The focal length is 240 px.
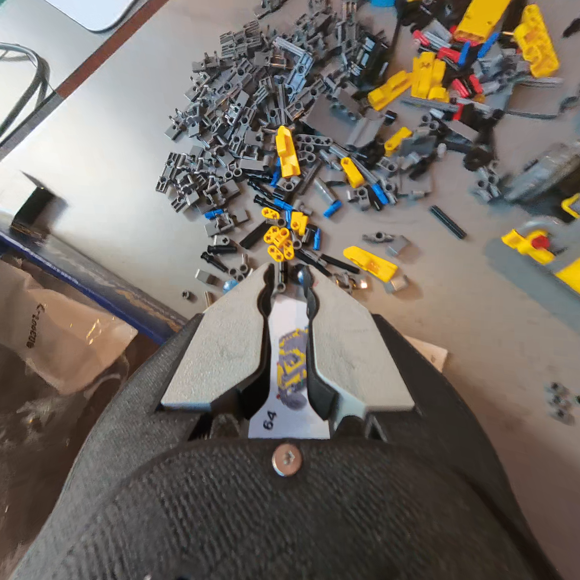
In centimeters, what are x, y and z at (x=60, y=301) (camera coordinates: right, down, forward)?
(-14.2, 0.7, 15.1)

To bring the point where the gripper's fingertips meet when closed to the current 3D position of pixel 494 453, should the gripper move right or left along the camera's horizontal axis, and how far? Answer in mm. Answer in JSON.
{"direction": "right", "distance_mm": 46}

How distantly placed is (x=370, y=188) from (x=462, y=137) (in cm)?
7.2

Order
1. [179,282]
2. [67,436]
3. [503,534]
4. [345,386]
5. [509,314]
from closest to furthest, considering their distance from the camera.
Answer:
[503,534], [345,386], [67,436], [509,314], [179,282]

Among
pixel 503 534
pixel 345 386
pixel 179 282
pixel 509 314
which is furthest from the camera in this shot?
pixel 179 282

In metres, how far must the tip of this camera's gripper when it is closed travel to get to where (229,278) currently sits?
0.070

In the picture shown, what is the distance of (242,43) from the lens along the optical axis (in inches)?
8.66

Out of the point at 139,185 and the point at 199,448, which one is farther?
the point at 139,185

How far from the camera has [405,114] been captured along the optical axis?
192mm

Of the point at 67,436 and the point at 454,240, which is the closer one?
the point at 67,436

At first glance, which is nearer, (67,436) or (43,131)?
(67,436)

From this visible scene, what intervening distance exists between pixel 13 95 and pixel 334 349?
1.425ft

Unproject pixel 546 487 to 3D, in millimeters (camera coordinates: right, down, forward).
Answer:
(158, 122, 150)

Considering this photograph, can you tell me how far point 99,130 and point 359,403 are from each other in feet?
1.091

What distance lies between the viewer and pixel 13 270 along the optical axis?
0.153m

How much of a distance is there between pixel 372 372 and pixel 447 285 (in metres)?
0.136

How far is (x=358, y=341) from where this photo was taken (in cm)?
8.3

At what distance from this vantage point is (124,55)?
24.8cm

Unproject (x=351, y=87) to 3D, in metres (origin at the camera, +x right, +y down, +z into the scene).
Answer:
(0.047, -0.156, 0.187)

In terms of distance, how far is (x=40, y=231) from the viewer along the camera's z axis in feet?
0.723

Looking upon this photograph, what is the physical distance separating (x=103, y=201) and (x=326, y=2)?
0.265 m

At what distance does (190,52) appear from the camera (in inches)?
9.24

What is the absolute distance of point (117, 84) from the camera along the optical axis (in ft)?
0.804

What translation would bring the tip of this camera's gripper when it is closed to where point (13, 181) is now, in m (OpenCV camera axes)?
(-0.272, -0.092, 0.087)

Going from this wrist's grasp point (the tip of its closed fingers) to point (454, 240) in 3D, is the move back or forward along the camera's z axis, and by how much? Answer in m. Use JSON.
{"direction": "forward", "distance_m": 0.024}

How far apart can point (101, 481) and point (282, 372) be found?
5.50 inches

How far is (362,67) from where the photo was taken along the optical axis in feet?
0.591
